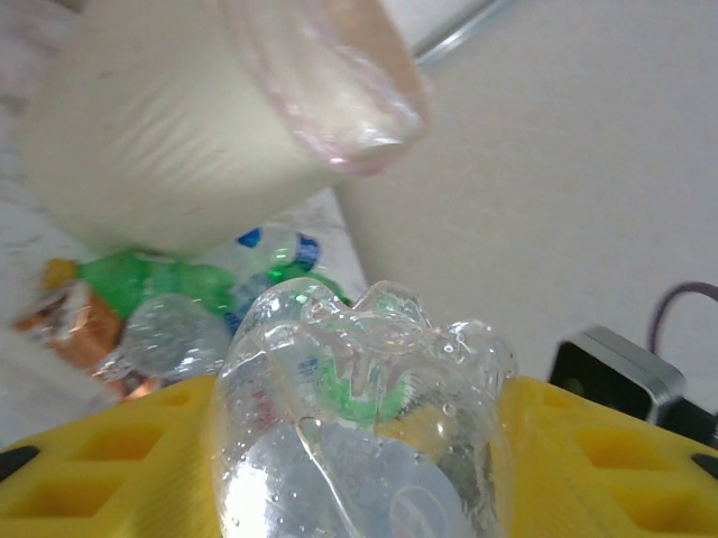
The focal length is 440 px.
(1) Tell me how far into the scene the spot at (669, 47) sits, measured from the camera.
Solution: approximately 64 cm
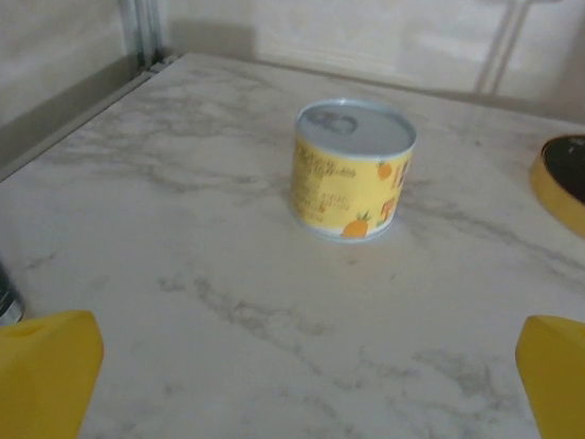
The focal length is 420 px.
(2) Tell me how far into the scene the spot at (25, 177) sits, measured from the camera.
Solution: approximately 29 cm
